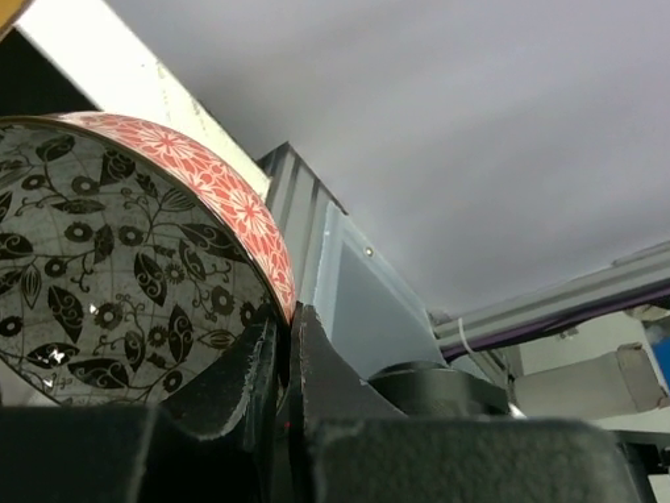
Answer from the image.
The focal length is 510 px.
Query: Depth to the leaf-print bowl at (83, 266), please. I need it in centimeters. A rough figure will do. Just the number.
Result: 17
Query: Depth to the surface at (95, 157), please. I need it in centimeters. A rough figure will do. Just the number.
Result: 15
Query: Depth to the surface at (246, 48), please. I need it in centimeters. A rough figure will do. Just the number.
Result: 40
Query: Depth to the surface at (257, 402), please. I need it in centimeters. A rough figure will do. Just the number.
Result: 8
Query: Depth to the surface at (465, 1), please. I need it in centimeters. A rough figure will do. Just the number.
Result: 37
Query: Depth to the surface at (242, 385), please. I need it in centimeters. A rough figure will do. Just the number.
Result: 9
